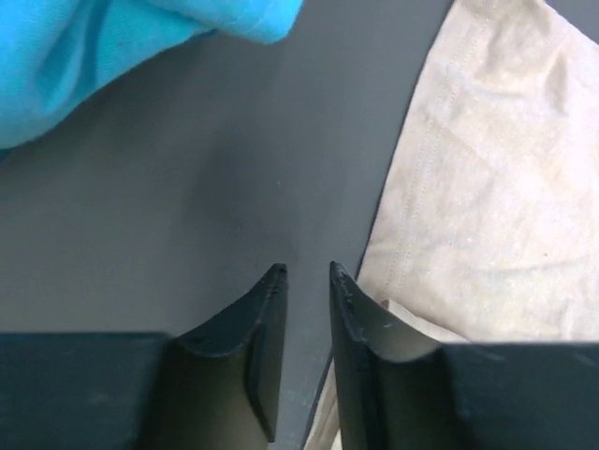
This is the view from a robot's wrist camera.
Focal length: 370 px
[request] In this picture, the wrinkled cloth near (63,47) is left of the gripper or right? Reply in plain English.
[reply] I'd say left.
